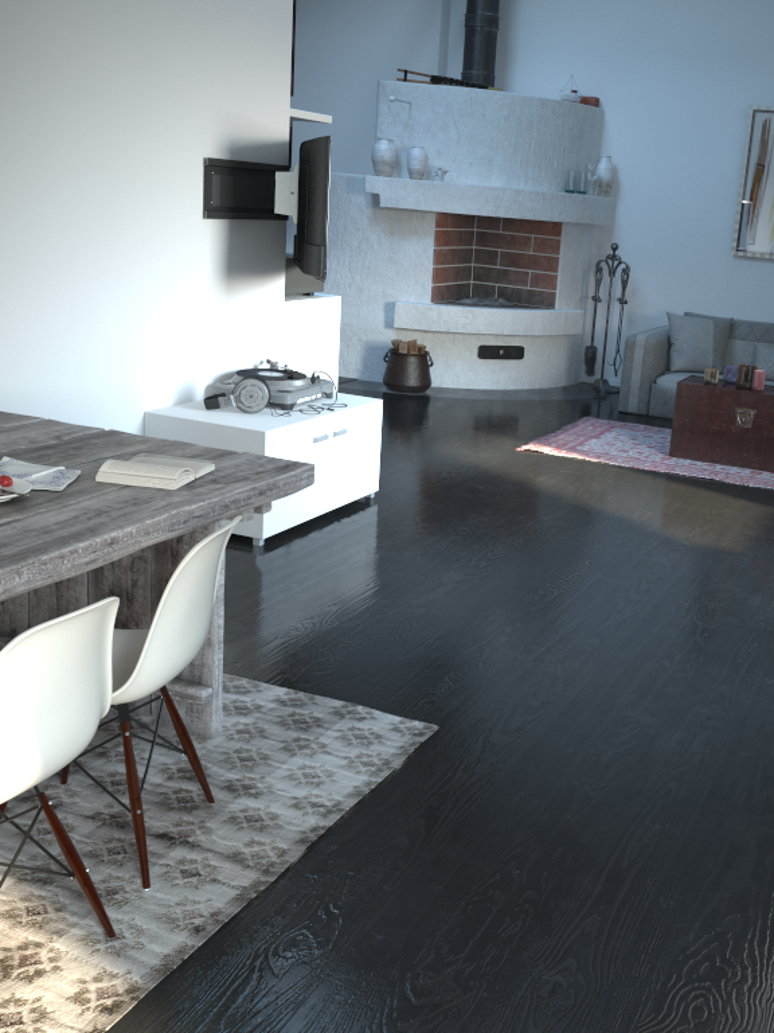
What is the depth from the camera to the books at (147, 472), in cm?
303.3
